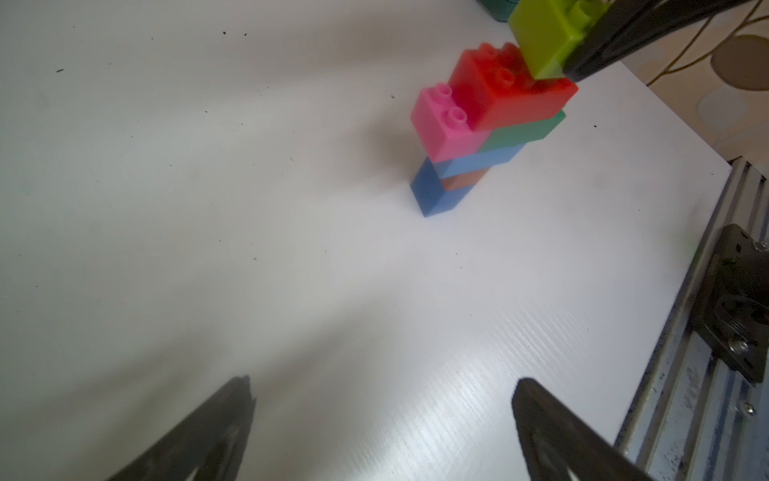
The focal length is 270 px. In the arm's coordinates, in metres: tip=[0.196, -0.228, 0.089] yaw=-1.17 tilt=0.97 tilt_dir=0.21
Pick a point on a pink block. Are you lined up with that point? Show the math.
Pink block: pixel (439, 119)
Spot straight below the gripper: (349, 389)
Gap right in the image ≈ 0.027 m
Gap up in the image ≈ 0.120 m
Image right, in the arm's axes = (cos(yaw), sin(yaw)) = (cos(-1.17), sin(-1.17)) = (0.390, -0.921)
Image up, in the arm's axes = (-sin(yaw), cos(yaw)) = (0.921, 0.390)
Move = gap right × image right + gap up × image up = 0.027 × (0.390, -0.921) + 0.120 × (0.921, 0.390) = (0.121, 0.022) m
New position = tip + move = (0.196, -0.228) + (0.121, 0.022) = (0.317, -0.206) m
Length of the move = √(0.121² + 0.022²) = 0.123 m
Lined up (within 0.02 m)? 0.123 ≥ 0.02, so no
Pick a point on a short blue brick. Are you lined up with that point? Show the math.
Short blue brick: pixel (436, 199)
Spot straight below the gripper: (349, 389)
Gap right in the image ≈ 0.055 m
Gap up in the image ≈ 0.120 m
Image right, in the arm's axes = (cos(yaw), sin(yaw)) = (cos(-1.17), sin(-1.17)) = (0.390, -0.921)
Image up, in the arm's axes = (-sin(yaw), cos(yaw)) = (0.921, 0.390)
Move = gap right × image right + gap up × image up = 0.055 × (0.390, -0.921) + 0.120 × (0.921, 0.390) = (0.132, -0.004) m
New position = tip + move = (0.196, -0.228) + (0.132, -0.004) = (0.328, -0.232) m
Length of the move = √(0.132² + (-0.004)²) = 0.132 m
Lined up (within 0.02 m)? 0.132 ≥ 0.02, so no
